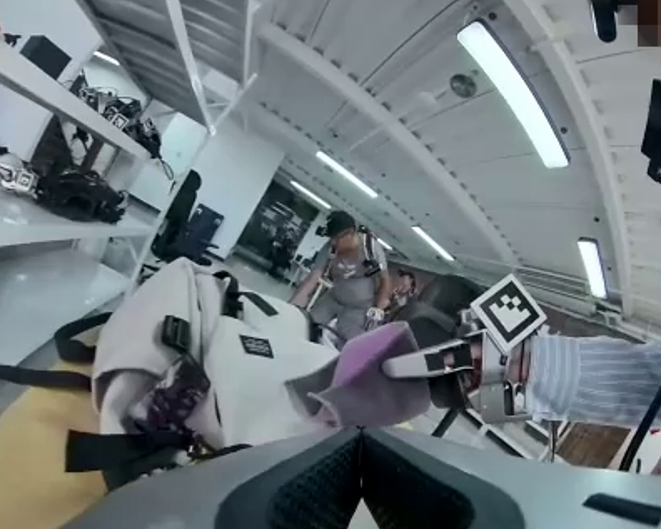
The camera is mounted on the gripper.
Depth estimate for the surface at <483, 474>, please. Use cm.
5 centimetres
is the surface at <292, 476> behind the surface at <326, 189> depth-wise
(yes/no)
no
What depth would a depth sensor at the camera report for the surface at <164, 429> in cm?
16 centimetres
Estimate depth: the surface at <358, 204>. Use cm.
484 centimetres
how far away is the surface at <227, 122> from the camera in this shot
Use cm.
481 centimetres
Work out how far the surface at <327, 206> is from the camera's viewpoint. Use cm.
491 centimetres
